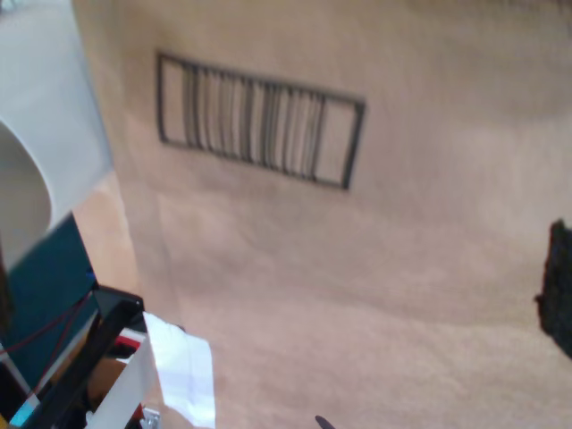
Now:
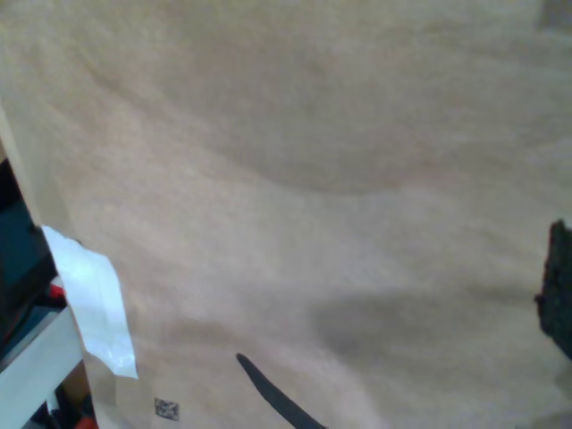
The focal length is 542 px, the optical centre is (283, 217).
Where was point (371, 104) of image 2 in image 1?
[479, 272]
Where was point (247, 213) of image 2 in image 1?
[350, 324]
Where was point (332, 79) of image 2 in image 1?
[449, 253]
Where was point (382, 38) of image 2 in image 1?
[497, 235]
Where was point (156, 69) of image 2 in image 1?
[291, 227]
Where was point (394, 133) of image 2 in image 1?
[495, 291]
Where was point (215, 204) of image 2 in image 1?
[322, 316]
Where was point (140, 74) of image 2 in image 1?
[275, 228]
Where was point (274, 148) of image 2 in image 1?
[387, 288]
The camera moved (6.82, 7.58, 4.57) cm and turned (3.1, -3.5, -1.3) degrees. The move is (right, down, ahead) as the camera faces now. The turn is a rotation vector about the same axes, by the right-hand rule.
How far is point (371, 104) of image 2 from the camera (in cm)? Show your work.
Same point in image 1: (479, 272)
Lens distortion: small
With the camera's turn undone = (479, 272) rotated by (-3.1, 3.5, 1.3) degrees = (517, 309)
Shift in y = 309 - 104 = 205 px
Pixels from centre = 309 - 217 = 92 px
Depth = (focal length * move down - pixels from centre * move ahead) / shift = (542 * 7.58 - 92 * 4.57) / 205 = (4108.36 - 420.44) / 205 = 3687.92 / 205 = 18.0 cm
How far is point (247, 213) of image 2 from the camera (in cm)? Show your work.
Same point in image 1: (350, 324)
Lens distortion: small
With the camera's turn undone = (350, 324) rotated by (-3.1, 3.5, 1.3) degrees = (382, 358)
Shift in y = 358 - 213 = 145 px
Pixels from centre = 358 - 217 = 141 px
Depth = (focal length * move down - pixels from centre * move ahead) / shift = (542 * 7.58 - 141 * 4.57) / 145 = (4108.36 - 644.37) / 145 = 3463.99 / 145 = 23.9 cm
